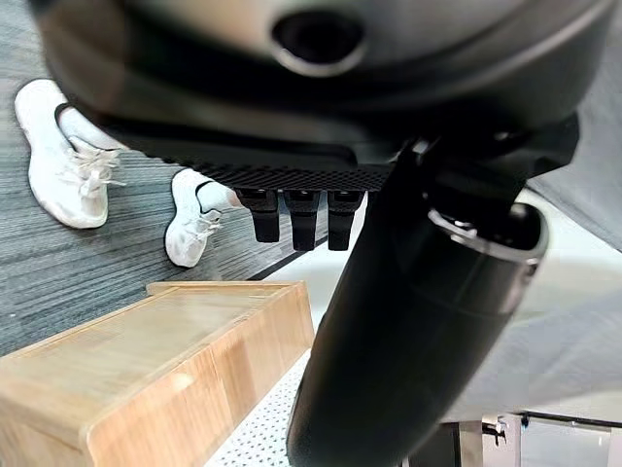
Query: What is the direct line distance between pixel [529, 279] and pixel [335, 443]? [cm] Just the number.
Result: 6.7
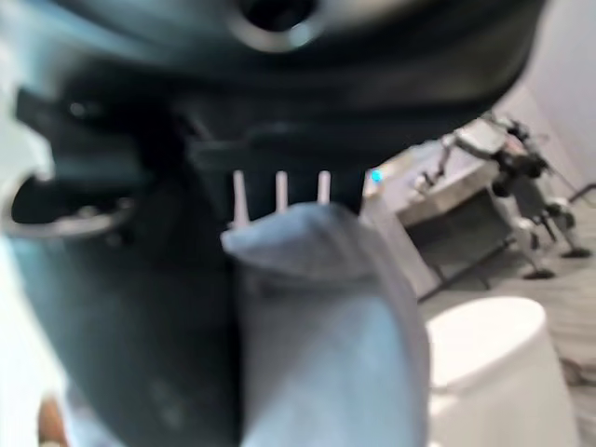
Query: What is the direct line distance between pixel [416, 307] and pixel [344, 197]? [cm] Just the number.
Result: 4.2
